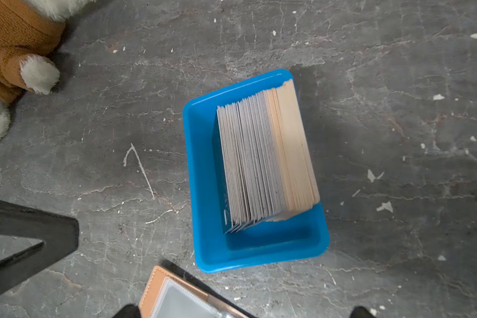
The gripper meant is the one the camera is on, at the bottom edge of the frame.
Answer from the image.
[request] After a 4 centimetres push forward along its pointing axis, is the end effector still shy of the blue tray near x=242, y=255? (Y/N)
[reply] Y
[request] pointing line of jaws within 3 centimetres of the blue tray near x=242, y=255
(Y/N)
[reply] N
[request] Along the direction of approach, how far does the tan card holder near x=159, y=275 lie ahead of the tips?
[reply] roughly 98 millimetres
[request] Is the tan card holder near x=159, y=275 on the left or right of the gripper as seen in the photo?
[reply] left
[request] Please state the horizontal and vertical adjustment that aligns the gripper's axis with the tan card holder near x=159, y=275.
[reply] left 77 millimetres, then down 83 millimetres
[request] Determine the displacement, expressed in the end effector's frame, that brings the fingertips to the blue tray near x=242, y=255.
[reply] left 1 millimetre, then down 40 millimetres, then forward 76 millimetres
